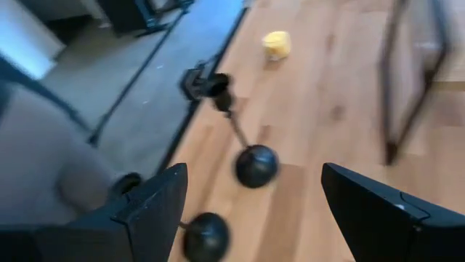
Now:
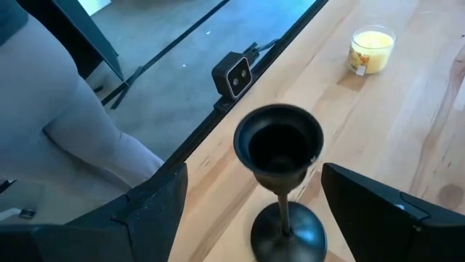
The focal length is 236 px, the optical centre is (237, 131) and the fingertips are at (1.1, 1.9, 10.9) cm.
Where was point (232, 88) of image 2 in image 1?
[195, 93]
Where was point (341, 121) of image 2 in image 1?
[271, 92]
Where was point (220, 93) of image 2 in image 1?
[189, 99]
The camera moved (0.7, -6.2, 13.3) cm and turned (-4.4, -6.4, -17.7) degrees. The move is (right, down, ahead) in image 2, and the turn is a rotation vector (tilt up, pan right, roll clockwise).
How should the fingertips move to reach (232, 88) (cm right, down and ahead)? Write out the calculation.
In image 1: (195, 93)
Lens distortion: small
Without the rotation = (195, 93) rotated by (4.4, 6.4, 17.7) degrees = (237, 68)
Shift in y = 68 − 88 = -20 px
Pixels from centre = 68 − 131 = -63 px
Depth = (focal length × move down − pixels from centre × move ahead) ÷ shift = (236 × (-6.2) − (-63) × 13.3) ÷ (-20) = (-1463.2 − (-837.9)) ÷ (-20) = -625.3 ÷ (-20) = 31.3 cm
Right of the camera = (x − centre x) × depth ÷ focal length = (232 − 237) × 31.3 ÷ 236 = -0.7 cm
Down from the camera = (y − centre y) × depth ÷ focal length = (88 − 131) × 31.3 ÷ 236 = -5.7 cm
Offset = (right, down, depth) − fingertips = (-0.7, -5.7, 31.3) − (1.1, 1.9, 10.9) = (-1.8, -7.6, 20.4) cm
If I closed now, would that point be between the fingertips? no
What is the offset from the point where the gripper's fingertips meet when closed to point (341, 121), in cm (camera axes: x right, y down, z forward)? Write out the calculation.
In image 1: (271, 92)
Lens distortion: small
Without the rotation = (271, 92) rotated by (4.4, 6.4, 17.7) degrees = (312, 89)
Shift in y = 89 − 121 = -32 px
Pixels from centre = 89 − 131 = -42 px
Depth = (focal length × move down − pixels from centre × move ahead) ÷ shift = (236 × (-6.2) − (-42) × 13.3) ÷ (-32) = (-1463.2 − (-558.6)) ÷ (-32) = -904.6 ÷ (-32) = 28.3 cm
Right of the camera ≈ 12.6 cm
Down from the camera ≈ -1.1 cm
Offset = (right, down, depth) − fingertips = (12.6, -1.1, 28.3) − (1.1, 1.9, 10.9) = (11.5, -3.0, 17.4) cm
If I closed now, would that point be between the fingertips? no
